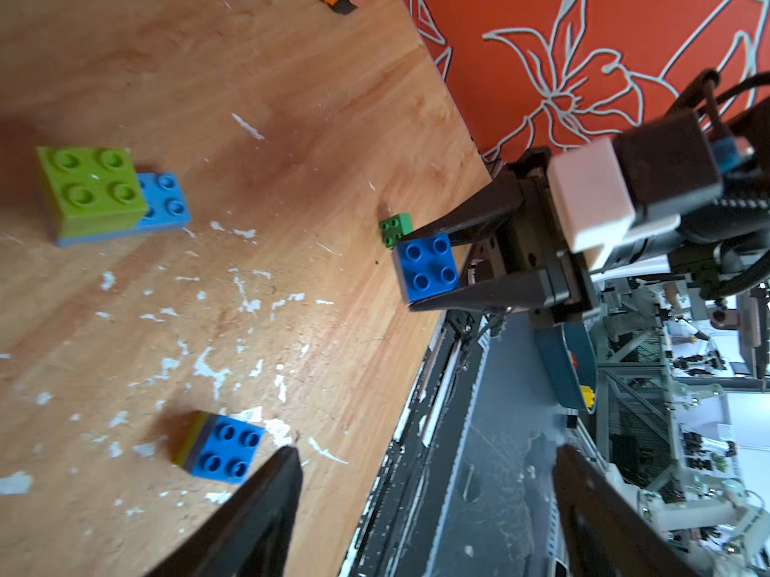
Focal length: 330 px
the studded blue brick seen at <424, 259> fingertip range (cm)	11.9
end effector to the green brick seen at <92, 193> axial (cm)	9.5
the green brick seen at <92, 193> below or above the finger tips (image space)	above
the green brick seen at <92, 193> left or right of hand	left
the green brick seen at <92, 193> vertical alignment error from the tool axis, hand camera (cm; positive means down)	-5.1
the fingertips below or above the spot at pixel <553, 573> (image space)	above
